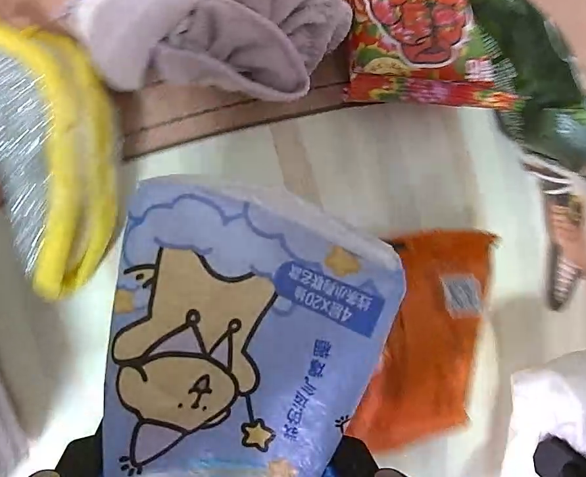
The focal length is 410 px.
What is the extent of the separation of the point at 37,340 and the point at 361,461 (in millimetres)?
164

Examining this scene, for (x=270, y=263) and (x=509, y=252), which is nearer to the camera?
(x=270, y=263)

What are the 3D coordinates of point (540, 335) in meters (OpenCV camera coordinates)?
(0.166, 0.054, 0.224)

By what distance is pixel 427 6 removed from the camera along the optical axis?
0.566 ft

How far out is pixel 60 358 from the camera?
0.549 feet

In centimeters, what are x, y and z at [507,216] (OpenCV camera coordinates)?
(12.9, -1.7, 21.6)

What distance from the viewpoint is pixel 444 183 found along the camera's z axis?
8.17 inches

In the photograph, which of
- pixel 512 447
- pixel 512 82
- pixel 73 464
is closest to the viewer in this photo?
pixel 73 464

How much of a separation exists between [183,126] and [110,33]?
6.2cm

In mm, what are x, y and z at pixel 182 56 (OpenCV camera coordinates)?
(-35, -64, 127)

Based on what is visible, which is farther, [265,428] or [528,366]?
[528,366]

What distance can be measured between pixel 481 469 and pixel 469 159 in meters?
0.19

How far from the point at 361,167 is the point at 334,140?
0.02 metres

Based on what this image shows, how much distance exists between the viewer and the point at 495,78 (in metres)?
0.19

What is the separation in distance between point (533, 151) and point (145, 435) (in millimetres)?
258

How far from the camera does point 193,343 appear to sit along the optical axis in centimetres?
7.1

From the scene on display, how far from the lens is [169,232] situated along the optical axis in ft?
0.23

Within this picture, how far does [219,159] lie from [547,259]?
0.21 meters

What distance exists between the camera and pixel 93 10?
0.13 m

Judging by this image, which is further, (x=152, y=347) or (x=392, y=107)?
(x=392, y=107)

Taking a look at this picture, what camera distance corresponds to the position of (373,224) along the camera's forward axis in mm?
200

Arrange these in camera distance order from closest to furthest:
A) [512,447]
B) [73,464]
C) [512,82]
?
[73,464]
[512,82]
[512,447]

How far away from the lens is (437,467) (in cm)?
20.9
